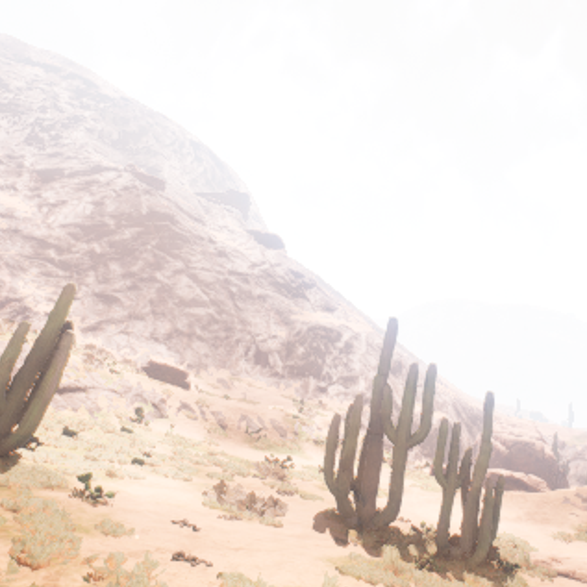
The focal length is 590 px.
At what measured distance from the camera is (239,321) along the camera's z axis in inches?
1988

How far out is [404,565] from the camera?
13.5 meters

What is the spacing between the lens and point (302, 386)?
46.8m

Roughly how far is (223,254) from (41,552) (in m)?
49.4

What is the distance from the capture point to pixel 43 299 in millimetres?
44192

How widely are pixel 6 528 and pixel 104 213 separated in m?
50.1

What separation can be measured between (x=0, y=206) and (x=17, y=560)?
50313 millimetres

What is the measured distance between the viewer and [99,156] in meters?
73.2

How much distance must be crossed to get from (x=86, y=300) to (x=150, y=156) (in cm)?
3896

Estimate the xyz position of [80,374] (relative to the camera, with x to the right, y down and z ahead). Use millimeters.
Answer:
(-8306, 2891, 26803)

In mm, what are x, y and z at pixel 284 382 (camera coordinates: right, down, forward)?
(-260, 6051, 46601)

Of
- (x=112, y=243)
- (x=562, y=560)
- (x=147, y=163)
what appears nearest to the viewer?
(x=562, y=560)

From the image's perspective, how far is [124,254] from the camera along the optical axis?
52.2 meters

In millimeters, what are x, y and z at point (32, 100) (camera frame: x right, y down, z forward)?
(-31469, -24324, 75411)

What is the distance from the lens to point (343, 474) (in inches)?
672

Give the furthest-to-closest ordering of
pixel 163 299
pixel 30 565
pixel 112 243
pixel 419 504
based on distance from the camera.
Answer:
pixel 112 243
pixel 163 299
pixel 419 504
pixel 30 565

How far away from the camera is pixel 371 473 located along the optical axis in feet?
57.5

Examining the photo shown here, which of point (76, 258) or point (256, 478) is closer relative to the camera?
point (256, 478)

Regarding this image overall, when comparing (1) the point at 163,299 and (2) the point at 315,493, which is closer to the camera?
(2) the point at 315,493

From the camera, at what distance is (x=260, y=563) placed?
38.6ft

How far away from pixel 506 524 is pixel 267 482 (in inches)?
334

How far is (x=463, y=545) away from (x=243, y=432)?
1602cm

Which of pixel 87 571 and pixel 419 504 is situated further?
pixel 419 504
